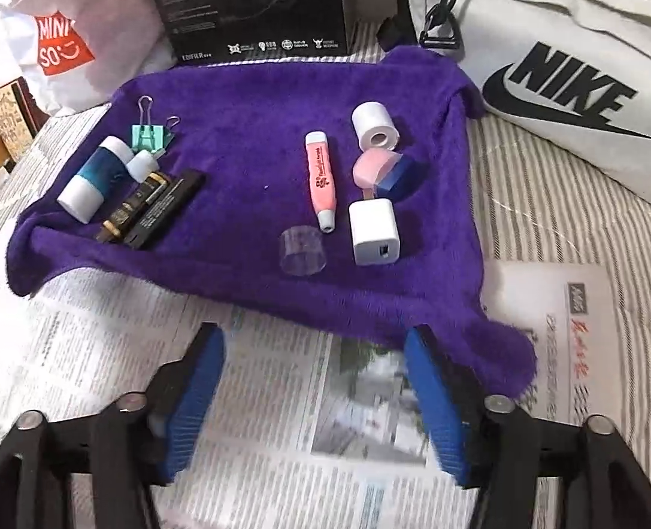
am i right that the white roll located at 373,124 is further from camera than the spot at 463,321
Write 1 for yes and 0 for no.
1
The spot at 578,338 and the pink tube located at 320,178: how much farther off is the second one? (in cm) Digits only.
6.6
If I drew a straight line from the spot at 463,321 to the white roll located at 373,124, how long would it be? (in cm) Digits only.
15.1
